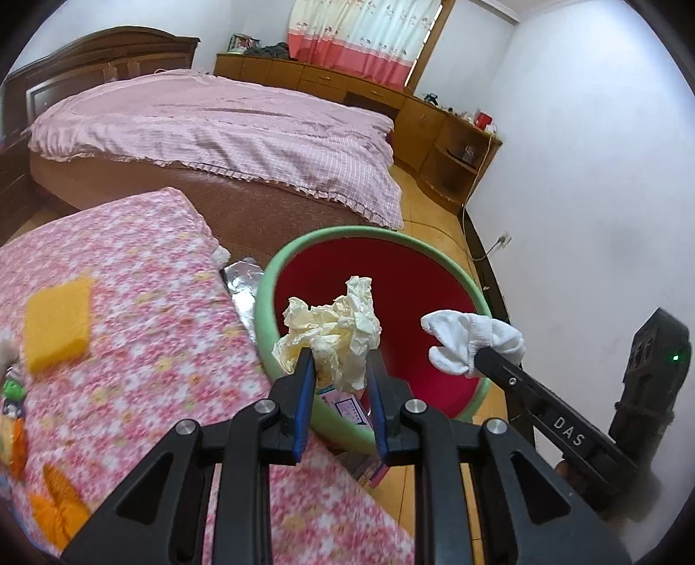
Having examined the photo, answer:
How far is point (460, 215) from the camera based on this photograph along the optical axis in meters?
2.089

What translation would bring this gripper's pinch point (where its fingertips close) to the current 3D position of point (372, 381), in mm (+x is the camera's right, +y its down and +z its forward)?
(11, 0, -35)

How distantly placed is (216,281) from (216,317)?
4.1cm

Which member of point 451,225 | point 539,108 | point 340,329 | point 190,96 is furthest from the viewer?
point 451,225

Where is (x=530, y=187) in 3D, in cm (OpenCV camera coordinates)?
(109.8, -58.8, 121.7)

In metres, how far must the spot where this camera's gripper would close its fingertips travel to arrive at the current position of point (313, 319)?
0.024

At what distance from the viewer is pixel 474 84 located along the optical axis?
6.724 ft

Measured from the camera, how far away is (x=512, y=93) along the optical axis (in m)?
1.502

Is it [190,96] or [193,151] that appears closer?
[193,151]

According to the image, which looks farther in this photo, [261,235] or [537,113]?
[537,113]

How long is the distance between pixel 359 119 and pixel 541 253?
1.171 meters

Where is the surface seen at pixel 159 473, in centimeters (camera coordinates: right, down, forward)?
(-5.0, 5.0, 4.6)

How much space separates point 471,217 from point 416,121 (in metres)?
1.176

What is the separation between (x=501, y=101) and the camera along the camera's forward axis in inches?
66.41

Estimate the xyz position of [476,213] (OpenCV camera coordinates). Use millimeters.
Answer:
(1013, -569, 1825)

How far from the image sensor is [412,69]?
2.201m

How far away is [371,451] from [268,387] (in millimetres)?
86

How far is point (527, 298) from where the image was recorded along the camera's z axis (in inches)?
42.29

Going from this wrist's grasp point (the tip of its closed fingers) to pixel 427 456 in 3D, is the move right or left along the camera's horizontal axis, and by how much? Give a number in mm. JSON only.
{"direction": "right", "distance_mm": 21}

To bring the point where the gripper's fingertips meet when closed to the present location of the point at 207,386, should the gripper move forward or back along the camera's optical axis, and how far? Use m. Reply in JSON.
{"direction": "forward", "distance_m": 0.024}

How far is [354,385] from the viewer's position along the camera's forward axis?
0.114 meters

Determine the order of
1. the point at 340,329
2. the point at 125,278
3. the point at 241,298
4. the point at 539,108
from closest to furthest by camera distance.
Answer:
the point at 340,329 → the point at 125,278 → the point at 241,298 → the point at 539,108

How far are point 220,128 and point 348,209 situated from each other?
0.489m

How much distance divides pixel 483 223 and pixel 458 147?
0.865 m

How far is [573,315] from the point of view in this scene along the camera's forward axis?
2.506 feet

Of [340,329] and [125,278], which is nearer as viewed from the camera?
[340,329]

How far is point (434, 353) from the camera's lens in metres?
0.174
